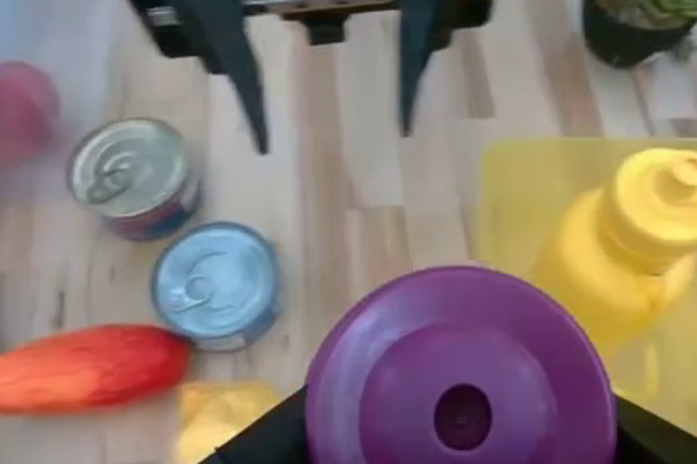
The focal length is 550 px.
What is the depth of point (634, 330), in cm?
27.0
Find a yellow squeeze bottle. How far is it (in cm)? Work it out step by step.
Location: (616, 260)
Endpoints: (592, 190), (685, 290)
Size in the image = √((685 - 592)² + (290 - 190)²) = 137 px
Real size ≈ 6.5 cm
Depth = focal length × real size / size in the image = 550 × 6.5 / 137 = 26.1 cm
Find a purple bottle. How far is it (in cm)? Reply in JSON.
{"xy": [461, 405], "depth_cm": 7.1}
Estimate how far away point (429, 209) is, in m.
0.43
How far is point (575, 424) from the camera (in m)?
0.08
